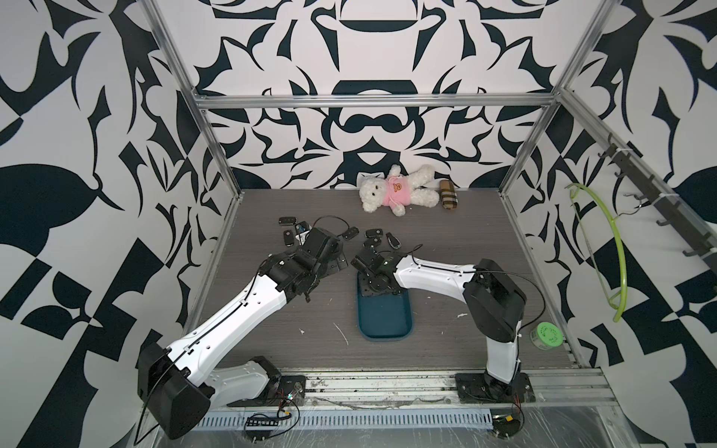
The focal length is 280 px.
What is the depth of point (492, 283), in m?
0.546
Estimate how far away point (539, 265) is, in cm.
105.2
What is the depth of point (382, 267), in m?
0.674
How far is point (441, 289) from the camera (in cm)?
56.0
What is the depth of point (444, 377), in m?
0.786
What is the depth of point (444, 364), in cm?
80.5
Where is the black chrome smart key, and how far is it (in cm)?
(393, 240), 105.1 cm
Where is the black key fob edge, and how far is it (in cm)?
(369, 233), 105.9 cm
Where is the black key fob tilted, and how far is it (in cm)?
(349, 233), 106.3 cm
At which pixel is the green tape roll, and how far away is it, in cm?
(545, 336), 80.5 cm
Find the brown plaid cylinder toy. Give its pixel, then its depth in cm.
(449, 198), 115.0 cm
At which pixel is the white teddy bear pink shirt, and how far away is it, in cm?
(398, 191), 111.4 cm
